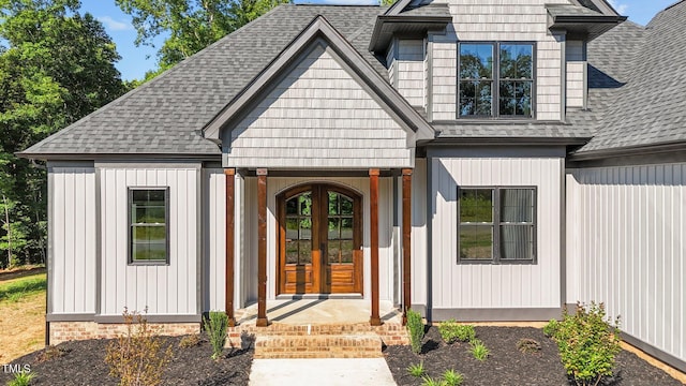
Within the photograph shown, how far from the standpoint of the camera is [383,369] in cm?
698

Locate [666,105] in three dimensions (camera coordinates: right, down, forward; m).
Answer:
(5.63, -1.52, 7.58)

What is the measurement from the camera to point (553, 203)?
8914 millimetres

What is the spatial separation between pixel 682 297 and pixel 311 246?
681cm

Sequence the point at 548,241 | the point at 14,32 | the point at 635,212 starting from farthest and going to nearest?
the point at 14,32 → the point at 548,241 → the point at 635,212

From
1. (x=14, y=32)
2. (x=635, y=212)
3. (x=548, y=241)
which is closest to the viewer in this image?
(x=635, y=212)

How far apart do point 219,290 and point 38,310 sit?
20.7 ft

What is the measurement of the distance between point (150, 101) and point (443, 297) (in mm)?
7509

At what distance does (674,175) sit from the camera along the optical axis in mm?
6637

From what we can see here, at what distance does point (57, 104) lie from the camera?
19812mm

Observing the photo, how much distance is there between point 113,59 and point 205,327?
22934 millimetres

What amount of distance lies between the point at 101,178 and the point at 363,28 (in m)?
7.31

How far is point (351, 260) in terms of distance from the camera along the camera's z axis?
10086mm

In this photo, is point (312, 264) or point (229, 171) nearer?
point (229, 171)

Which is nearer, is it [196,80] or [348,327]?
[348,327]

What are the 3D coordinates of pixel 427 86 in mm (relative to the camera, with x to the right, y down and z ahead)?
(1766, -2238, 9141)

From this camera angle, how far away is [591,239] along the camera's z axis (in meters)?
8.69

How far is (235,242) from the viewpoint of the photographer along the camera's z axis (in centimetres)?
919

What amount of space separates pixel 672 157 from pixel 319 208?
6575 mm

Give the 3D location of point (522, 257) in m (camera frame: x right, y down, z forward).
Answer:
(3.66, 1.32, 8.88)

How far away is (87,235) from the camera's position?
8688mm

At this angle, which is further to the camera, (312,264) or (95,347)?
(312,264)

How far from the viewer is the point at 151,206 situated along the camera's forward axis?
865cm
